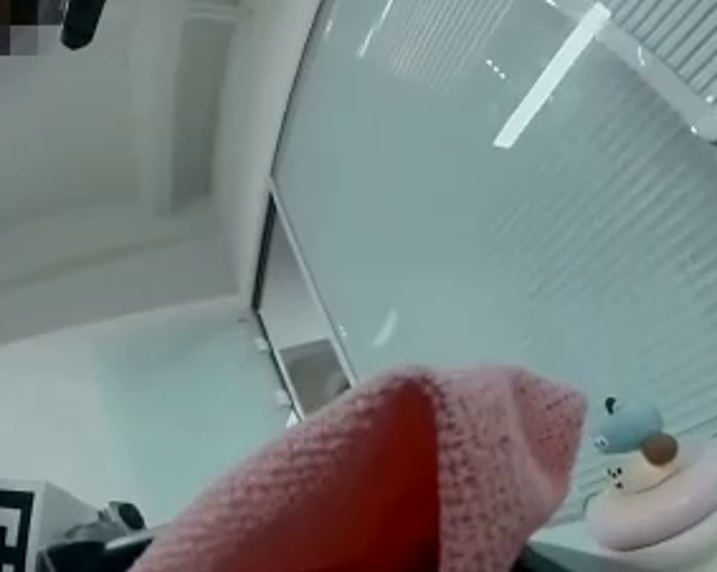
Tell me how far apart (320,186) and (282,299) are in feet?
3.583

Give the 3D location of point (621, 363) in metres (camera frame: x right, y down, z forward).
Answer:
(0.377, 0.106, 0.456)

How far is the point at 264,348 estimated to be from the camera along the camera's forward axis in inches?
85.88

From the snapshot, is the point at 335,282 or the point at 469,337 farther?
the point at 335,282

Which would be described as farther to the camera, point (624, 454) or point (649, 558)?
point (624, 454)

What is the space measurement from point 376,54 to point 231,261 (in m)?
1.753

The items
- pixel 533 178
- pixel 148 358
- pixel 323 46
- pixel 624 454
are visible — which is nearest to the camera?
pixel 624 454

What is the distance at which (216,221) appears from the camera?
2.676 metres

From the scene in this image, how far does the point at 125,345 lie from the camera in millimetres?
1983

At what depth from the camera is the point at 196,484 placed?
1658 millimetres

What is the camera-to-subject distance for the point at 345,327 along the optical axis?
1.222 m

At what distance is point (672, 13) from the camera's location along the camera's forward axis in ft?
1.091

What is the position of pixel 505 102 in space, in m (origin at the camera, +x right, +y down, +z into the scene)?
(0.230, -0.321, 0.598)

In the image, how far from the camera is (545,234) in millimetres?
558

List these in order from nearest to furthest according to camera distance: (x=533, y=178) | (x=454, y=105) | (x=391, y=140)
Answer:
1. (x=533, y=178)
2. (x=454, y=105)
3. (x=391, y=140)

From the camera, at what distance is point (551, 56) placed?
0.508 meters

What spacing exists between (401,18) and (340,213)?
1.770ft

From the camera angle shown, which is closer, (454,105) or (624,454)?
(624,454)

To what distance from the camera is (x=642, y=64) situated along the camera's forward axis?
0.377 metres

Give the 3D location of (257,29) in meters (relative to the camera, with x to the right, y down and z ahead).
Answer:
(-0.507, -1.148, 1.665)

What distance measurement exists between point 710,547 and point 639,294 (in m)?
0.456

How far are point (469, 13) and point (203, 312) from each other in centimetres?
199.1

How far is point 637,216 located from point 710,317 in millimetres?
168
